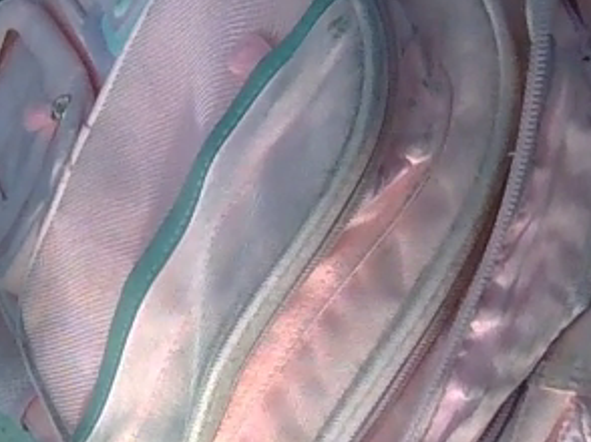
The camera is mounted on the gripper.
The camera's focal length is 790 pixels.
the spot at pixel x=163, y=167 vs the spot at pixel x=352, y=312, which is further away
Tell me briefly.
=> the spot at pixel x=163, y=167
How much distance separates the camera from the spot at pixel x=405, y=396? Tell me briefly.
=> Close to 225 millimetres.
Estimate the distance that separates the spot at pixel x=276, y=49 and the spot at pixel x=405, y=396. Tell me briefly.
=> I get 111 millimetres.
